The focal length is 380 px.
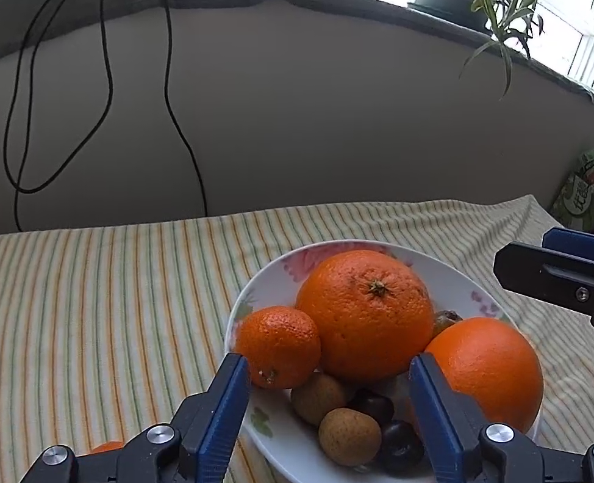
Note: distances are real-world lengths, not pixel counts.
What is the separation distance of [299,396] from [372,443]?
4.0cm

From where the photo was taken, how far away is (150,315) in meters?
0.215

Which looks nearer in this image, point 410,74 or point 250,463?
point 250,463

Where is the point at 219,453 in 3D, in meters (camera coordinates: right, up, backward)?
(-0.020, -0.051, -0.079)

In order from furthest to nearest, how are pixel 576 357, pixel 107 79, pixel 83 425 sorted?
pixel 107 79 → pixel 576 357 → pixel 83 425

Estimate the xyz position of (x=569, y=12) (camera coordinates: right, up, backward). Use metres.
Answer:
(1.270, 1.149, -1.191)

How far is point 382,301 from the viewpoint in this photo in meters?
0.169

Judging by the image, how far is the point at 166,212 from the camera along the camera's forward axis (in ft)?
1.469

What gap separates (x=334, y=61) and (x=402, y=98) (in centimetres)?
11.3

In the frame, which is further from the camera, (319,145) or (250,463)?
(319,145)

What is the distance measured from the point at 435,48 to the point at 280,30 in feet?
0.682

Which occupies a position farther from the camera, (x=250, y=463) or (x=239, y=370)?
(x=250, y=463)

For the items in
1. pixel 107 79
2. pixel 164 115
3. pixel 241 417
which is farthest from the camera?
pixel 164 115

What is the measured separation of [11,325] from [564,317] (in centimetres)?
43.2

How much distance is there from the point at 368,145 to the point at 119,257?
0.354 meters

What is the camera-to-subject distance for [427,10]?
1.499 ft

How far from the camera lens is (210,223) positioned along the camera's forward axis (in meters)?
0.293

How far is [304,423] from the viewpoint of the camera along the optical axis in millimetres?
161

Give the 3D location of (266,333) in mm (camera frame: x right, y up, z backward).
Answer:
(-13, -37, -150)

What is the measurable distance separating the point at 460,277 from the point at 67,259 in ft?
0.914

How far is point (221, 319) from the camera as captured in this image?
0.730 ft

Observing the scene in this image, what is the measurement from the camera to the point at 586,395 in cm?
19.7

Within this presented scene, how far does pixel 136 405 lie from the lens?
168 mm
